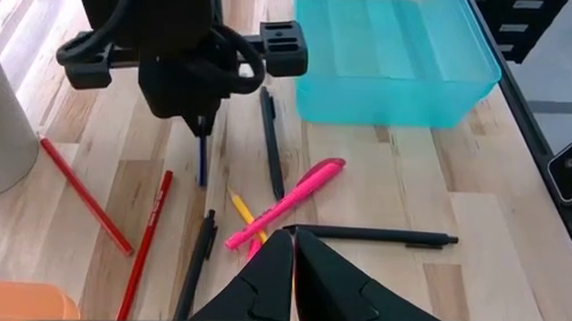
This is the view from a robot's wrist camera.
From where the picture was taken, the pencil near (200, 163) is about 349 mm away.
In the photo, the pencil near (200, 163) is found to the left of the gripper.
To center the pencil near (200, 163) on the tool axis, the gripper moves 70 mm left and 45 mm down.
